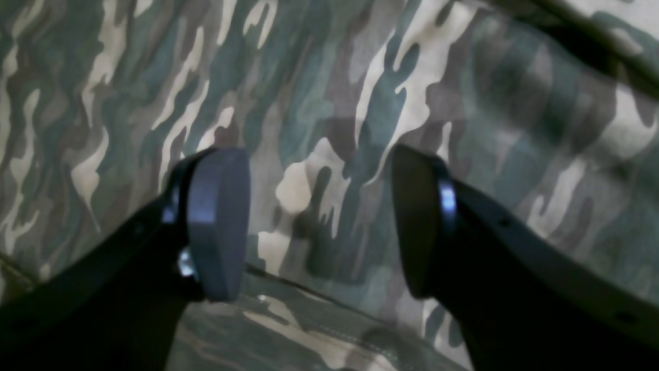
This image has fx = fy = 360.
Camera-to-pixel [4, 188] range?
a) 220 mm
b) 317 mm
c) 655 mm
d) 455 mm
a
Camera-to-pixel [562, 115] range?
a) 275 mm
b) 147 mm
b
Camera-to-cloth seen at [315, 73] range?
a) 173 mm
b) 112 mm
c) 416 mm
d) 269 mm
a
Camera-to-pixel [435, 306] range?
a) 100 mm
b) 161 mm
b
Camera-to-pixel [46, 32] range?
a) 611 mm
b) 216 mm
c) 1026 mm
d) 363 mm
b
